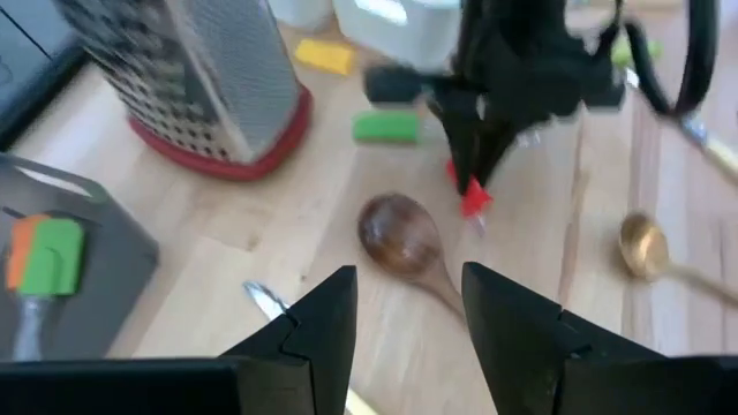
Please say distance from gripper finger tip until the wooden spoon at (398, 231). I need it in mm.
171 millimetres

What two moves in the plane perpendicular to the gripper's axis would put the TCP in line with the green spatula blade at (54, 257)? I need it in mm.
left by 251 millimetres; down by 73 millimetres

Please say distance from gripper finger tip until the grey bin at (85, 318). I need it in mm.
279 millimetres

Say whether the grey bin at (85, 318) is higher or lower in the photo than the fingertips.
lower

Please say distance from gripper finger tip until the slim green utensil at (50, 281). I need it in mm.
298 millimetres

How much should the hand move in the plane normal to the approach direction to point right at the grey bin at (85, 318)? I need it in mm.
left by 220 millimetres; down by 111 millimetres

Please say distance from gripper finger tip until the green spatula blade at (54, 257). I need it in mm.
303 millimetres

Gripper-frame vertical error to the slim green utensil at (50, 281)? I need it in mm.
down by 86 millimetres

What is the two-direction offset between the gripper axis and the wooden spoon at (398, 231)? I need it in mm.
right by 9 millimetres; down by 54 millimetres

